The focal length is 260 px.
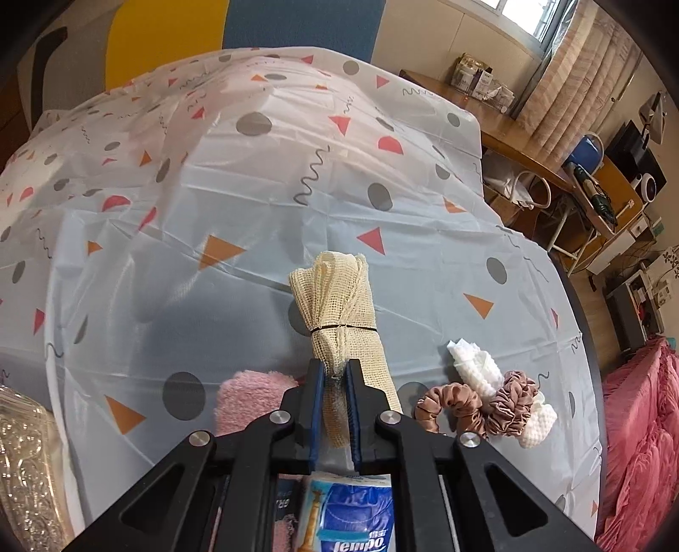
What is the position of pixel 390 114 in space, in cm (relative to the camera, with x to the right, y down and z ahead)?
(10.0, -31.8, 36.9)

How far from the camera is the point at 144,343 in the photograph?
0.464ft

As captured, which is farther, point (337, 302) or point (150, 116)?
point (150, 116)

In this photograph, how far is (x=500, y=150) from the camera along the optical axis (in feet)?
1.450

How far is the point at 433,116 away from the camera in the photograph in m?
0.370

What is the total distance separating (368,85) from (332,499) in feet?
1.783

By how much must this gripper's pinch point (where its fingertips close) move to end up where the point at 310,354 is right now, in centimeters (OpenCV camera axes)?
(-1.6, 0.1, 3.6)

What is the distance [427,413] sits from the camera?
0.148 meters

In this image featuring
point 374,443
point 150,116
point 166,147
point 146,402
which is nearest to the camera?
point 374,443

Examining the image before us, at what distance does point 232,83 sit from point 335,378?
34.6cm

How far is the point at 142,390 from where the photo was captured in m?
0.130

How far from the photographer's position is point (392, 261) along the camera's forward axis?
212 millimetres

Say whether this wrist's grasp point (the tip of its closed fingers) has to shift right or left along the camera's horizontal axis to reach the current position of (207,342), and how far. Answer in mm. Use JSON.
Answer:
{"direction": "left", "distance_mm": 83}

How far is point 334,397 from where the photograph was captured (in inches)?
4.59

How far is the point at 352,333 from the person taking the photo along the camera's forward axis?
130 millimetres

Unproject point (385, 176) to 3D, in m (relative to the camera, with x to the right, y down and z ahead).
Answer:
(0.053, -0.124, 0.248)

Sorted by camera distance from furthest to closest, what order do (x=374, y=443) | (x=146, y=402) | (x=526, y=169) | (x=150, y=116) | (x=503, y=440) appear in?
1. (x=526, y=169)
2. (x=150, y=116)
3. (x=503, y=440)
4. (x=146, y=402)
5. (x=374, y=443)

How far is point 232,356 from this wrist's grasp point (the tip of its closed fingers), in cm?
7.0

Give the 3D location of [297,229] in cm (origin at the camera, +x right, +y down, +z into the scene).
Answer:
(-2.8, -5.2, 19.7)

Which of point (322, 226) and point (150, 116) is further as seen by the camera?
point (150, 116)

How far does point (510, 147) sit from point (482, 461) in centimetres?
66.6

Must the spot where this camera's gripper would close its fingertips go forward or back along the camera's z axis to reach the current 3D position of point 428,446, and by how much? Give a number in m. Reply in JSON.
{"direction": "back", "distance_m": 0.068}

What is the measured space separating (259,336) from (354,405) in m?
0.096

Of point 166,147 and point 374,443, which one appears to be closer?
point 374,443

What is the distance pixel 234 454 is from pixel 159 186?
0.906ft

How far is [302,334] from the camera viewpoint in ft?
0.558

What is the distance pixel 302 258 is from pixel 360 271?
0.196 ft
